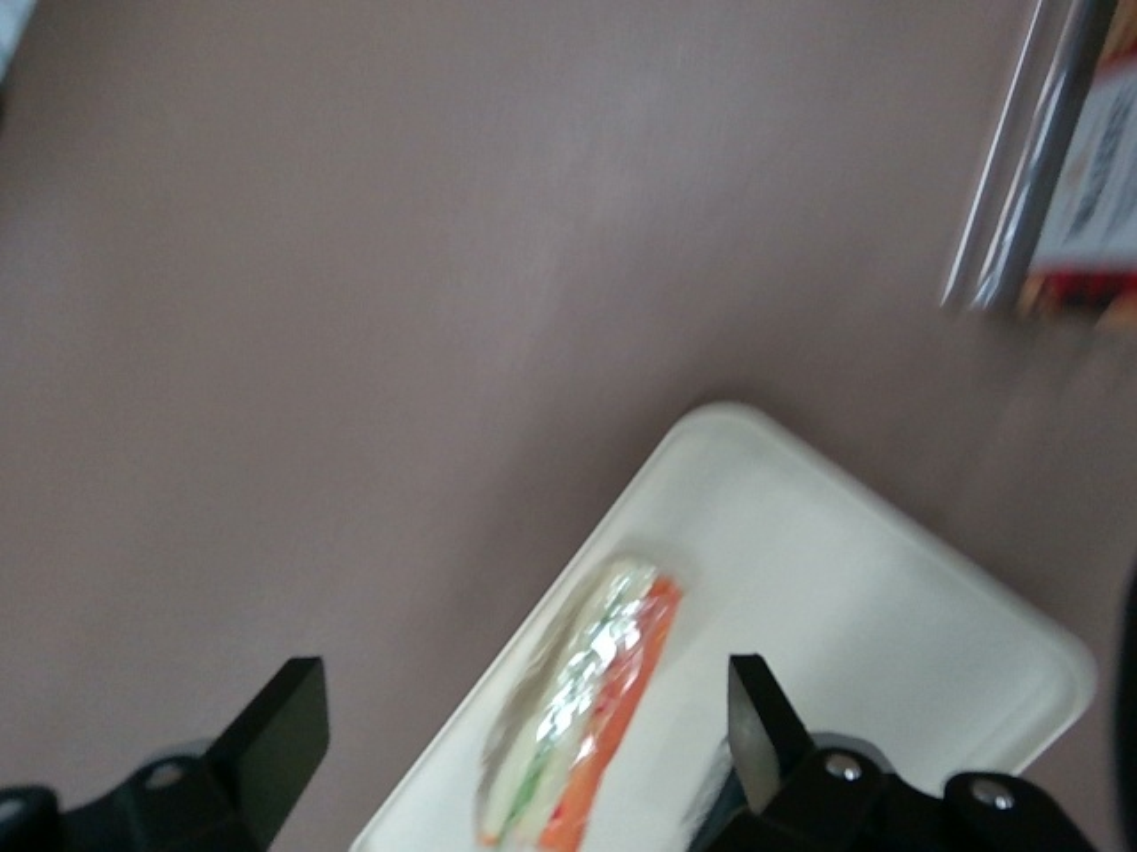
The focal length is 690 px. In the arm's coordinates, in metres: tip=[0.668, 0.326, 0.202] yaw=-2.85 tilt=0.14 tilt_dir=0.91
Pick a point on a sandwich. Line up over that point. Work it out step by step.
Sandwich: at (583, 710)
Spot straight below the gripper: (603, 446)
Error right in the image ≈ -0.007 m
Error up in the image ≈ -0.124 m
Image right, in the arm's axes = (cos(yaw), sin(yaw)) = (cos(-2.85), sin(-2.85)) = (-0.958, -0.287)
Image up, in the arm's axes = (-sin(yaw), cos(yaw)) = (0.287, -0.958)
Move = error right × image right + error up × image up = -0.007 × (-0.958, -0.287) + (-0.124) × (0.287, -0.958) = (-0.029, 0.121) m
New position = tip + move = (0.668, 0.326) + (-0.029, 0.121) = (0.639, 0.447) m
Distance to move = √((-0.029)² + 0.121²) = 0.124 m
Lined up before moving (within 0.02 m)? 0.124 ≥ 0.02, so no
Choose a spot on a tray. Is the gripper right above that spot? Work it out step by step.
Tray: at (853, 586)
Spot straight below the gripper: (603, 446)
Error right in the image ≈ 0.133 m
Error up in the image ≈ -0.076 m
Image right, in the arm's axes = (cos(yaw), sin(yaw)) = (cos(-2.85), sin(-2.85)) = (-0.958, -0.287)
Image up, in the arm's axes = (-sin(yaw), cos(yaw)) = (0.287, -0.958)
Move = error right × image right + error up × image up = 0.133 × (-0.958, -0.287) + (-0.076) × (0.287, -0.958) = (-0.149, 0.035) m
New position = tip + move = (0.668, 0.326) + (-0.149, 0.035) = (0.519, 0.361) m
Distance to move = √((-0.149)² + 0.035²) = 0.153 m
Lined up (within 0.02 m)? 0.153 ≥ 0.02, so no
